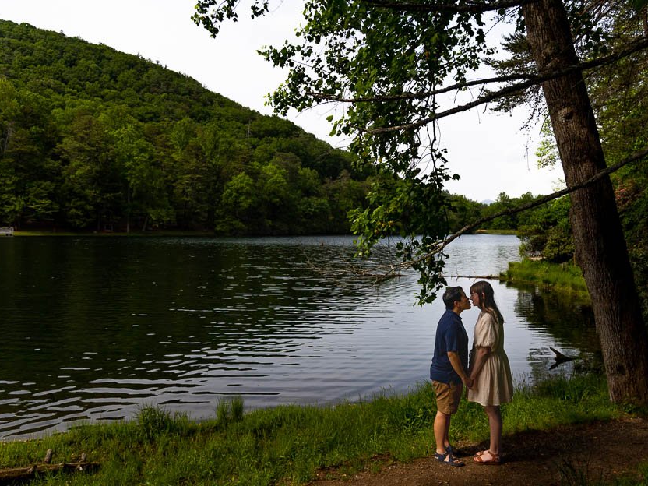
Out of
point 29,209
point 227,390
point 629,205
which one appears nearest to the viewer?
point 227,390

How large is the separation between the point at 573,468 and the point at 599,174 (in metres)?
3.06

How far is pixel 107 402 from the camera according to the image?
10.1m

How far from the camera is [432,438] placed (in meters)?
6.29

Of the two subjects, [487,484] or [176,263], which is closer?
[487,484]

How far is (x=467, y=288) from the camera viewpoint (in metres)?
28.3

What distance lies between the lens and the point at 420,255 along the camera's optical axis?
236 inches

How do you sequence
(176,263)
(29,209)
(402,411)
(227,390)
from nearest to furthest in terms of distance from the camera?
1. (402,411)
2. (227,390)
3. (176,263)
4. (29,209)

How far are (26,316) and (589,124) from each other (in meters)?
19.6

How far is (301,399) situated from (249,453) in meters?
4.13

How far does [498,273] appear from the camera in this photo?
127 ft

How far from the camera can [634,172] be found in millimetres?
19953

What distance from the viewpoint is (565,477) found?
479 centimetres

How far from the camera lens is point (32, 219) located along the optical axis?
7999cm

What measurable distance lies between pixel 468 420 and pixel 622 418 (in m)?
2.00

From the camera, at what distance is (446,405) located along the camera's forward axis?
5368 millimetres

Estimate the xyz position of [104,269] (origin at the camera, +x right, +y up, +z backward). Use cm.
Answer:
(-1558, -186, -3458)

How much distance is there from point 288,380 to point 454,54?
323 inches

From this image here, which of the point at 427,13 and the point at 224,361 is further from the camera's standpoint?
the point at 224,361

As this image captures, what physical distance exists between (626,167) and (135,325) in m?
19.7

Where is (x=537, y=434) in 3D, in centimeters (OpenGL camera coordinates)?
(274, -245, -621)

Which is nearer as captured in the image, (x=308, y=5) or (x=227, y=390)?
(x=308, y=5)

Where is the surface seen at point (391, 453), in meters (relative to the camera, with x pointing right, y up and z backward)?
(0.84, -2.62, -6.02)
